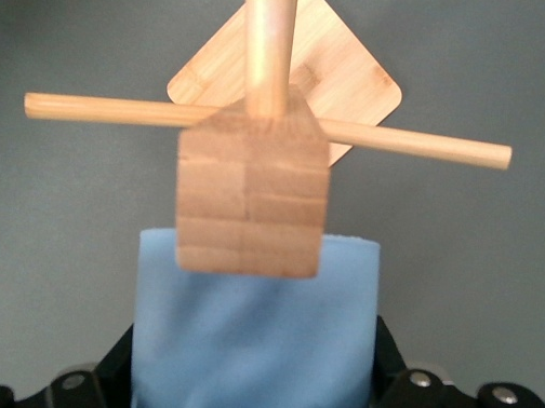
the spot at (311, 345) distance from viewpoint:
10.7cm
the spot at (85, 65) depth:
40.5cm
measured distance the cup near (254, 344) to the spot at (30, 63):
41.8cm
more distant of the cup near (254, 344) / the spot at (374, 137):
the spot at (374, 137)
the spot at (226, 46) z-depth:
38.8cm
